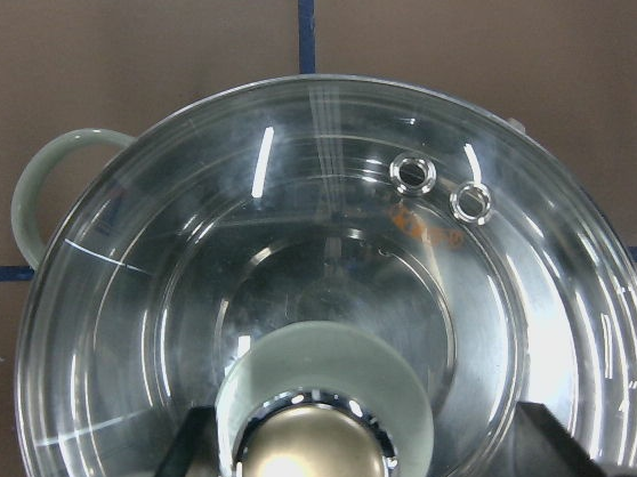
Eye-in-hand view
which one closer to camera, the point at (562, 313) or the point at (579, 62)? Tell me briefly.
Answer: The point at (562, 313), I think.
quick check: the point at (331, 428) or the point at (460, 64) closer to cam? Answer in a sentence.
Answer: The point at (331, 428) is closer to the camera.
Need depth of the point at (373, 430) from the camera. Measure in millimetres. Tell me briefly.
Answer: Estimated at 138 millimeters.
